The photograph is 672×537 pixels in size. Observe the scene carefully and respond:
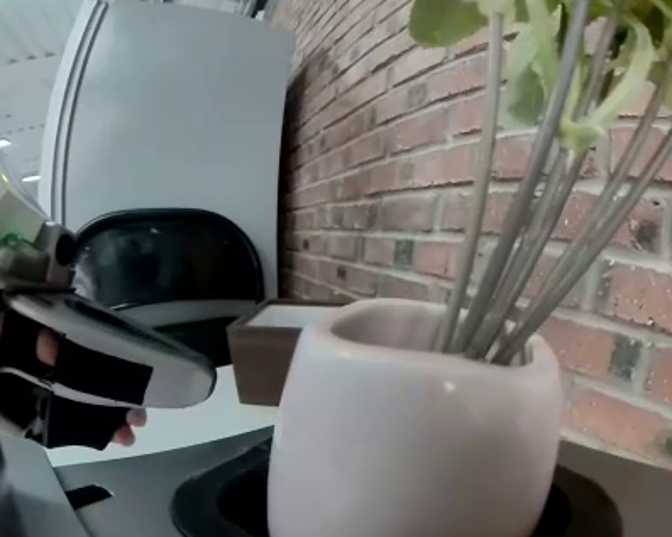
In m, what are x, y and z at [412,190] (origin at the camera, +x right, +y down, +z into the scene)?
(0.104, -0.111, 0.345)

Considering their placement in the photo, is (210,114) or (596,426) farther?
(210,114)

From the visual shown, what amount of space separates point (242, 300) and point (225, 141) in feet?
1.22

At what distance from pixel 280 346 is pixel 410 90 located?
0.39 m

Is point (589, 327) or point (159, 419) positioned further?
point (159, 419)

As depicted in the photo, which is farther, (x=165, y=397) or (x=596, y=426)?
(x=596, y=426)

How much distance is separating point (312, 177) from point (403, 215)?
0.35m

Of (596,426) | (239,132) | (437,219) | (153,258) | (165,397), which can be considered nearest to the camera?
(165,397)

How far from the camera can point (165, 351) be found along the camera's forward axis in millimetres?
110

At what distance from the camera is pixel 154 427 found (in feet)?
0.74

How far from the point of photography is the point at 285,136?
818 mm

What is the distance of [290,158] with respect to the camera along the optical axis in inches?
30.52

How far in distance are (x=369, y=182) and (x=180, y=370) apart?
0.40 metres

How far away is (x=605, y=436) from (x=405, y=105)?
0.48 m

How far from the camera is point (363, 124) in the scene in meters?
0.44

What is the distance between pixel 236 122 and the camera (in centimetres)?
57.7

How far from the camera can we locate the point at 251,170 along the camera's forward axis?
0.61 m

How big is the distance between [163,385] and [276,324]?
0.19 metres

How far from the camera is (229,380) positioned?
0.32 metres

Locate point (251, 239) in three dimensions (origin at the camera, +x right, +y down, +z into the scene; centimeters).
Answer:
(-20.9, -7.2, 63.5)

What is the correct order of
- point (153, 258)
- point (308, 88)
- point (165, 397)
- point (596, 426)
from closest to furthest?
point (165, 397) → point (596, 426) → point (153, 258) → point (308, 88)

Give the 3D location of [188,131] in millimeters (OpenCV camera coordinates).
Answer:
(-333, -308, 527)

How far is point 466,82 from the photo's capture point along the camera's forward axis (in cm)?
25.6
